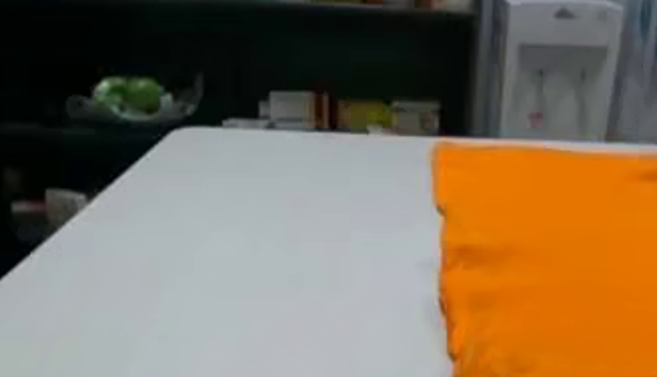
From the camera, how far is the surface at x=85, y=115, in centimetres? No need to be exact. It's about 201 cm away.
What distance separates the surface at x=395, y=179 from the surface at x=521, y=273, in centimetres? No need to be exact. Just about 22 cm.
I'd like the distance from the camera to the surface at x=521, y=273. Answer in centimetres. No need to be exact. It's roughly 47 cm from the lens.
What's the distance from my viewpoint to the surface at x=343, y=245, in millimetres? It's roughly 523 mm from the lens.
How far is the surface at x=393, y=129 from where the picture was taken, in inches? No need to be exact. It's roughly 78 in from the lens.
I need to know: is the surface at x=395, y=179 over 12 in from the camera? Yes
